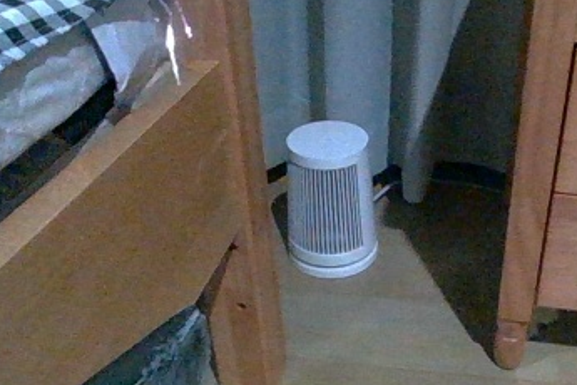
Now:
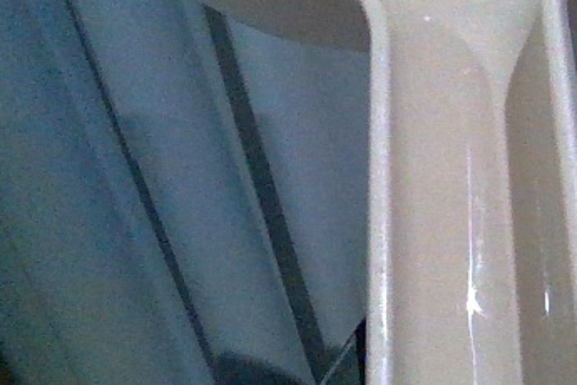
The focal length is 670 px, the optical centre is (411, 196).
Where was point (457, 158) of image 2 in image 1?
out of view
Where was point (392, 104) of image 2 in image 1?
out of view
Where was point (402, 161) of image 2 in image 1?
out of view
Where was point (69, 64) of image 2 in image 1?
out of view
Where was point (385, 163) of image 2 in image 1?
moved
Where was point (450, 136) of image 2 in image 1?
out of view
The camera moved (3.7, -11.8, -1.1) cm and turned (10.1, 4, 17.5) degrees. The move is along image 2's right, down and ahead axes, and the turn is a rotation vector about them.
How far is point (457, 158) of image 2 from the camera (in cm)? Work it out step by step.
Same point in image 1: out of view, so can't triangulate
Depth ≈ 10.3 cm
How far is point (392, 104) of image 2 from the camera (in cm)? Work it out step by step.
Same point in image 1: out of view, so can't triangulate
Depth ≈ 9.3 cm
